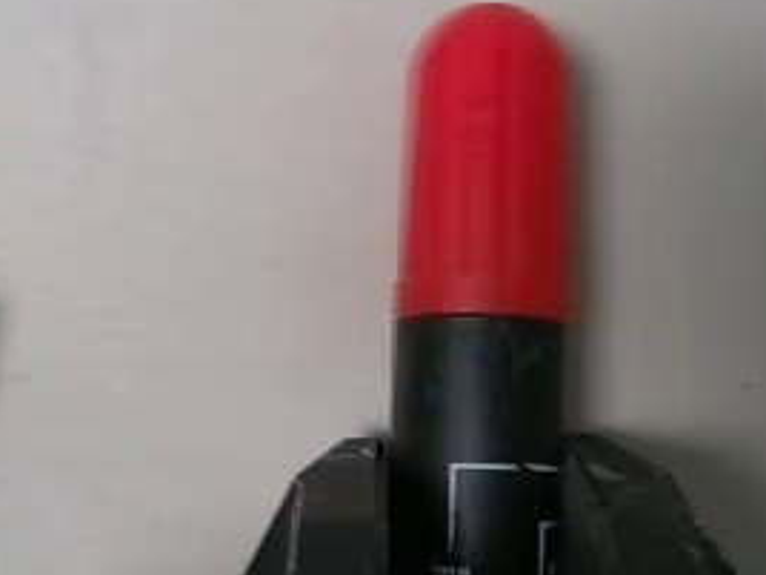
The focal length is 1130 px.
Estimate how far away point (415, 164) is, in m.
0.11
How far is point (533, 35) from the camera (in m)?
0.11
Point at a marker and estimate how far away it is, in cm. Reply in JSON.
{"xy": [484, 284], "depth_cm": 10.8}
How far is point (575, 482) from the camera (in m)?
0.11
